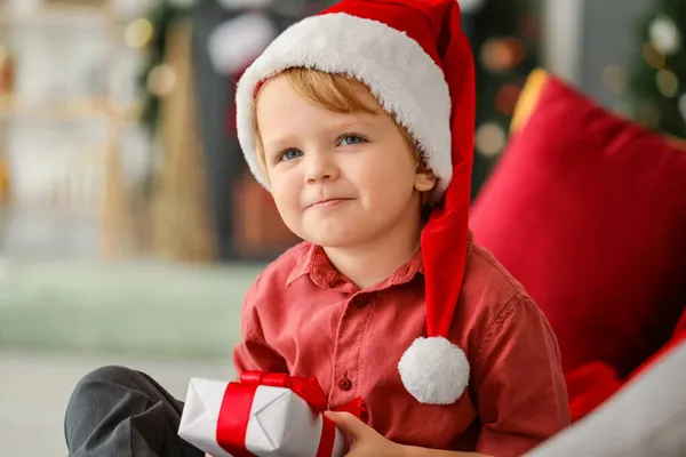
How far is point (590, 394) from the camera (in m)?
1.514
